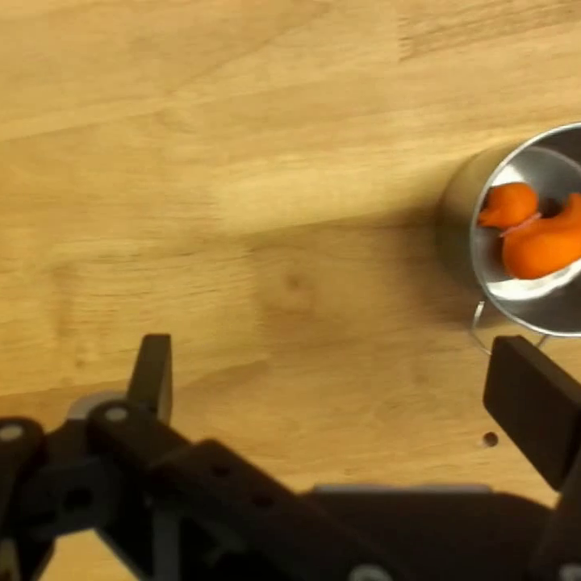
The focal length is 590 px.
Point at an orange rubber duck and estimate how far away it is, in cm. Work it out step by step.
Pixel: (548, 243)
Edges: (518, 183), (564, 267)
Size in the image = sqrt((564 - 518)^2 + (267 - 183)^2) = 96 px
True size: about 5.1 cm
Depth = focal length * true size / size in the image = 590 * 5.1 / 96 = 31.3 cm
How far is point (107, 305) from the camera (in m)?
0.362
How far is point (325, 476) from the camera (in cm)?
37.2
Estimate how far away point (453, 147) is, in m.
0.327
